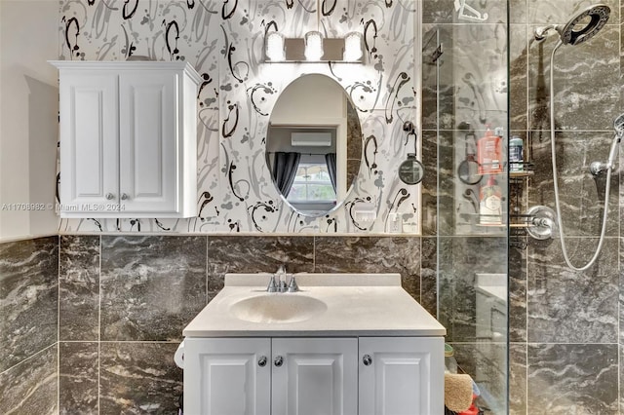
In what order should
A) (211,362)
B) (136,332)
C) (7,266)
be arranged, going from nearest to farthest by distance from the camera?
(211,362) < (7,266) < (136,332)

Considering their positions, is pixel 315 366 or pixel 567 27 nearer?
pixel 315 366

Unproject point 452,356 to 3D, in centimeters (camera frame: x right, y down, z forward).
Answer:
(64, 67, 156)

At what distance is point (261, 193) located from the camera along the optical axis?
6.07 ft

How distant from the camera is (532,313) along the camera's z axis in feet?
5.72

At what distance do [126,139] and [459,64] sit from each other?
155 centimetres

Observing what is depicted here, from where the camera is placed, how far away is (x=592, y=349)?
171cm

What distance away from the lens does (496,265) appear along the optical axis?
3.94 ft

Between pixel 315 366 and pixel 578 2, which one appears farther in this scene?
pixel 578 2

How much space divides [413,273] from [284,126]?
1.05 meters

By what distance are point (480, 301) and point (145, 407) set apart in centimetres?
176

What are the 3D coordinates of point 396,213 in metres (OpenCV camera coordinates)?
(0.45, 0.03, 1.85)

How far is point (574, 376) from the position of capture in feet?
5.65

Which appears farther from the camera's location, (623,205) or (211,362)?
(623,205)

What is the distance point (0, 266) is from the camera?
1.51 meters

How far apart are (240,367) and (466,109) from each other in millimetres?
1349

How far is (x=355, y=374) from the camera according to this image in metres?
1.25

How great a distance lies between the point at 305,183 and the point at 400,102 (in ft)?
2.21

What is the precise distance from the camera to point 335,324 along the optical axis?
4.22 feet

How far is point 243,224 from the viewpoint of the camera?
1.85 metres

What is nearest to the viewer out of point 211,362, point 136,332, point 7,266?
point 211,362

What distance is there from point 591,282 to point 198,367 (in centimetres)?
188

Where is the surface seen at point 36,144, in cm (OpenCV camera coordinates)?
(-136, -31, 170)
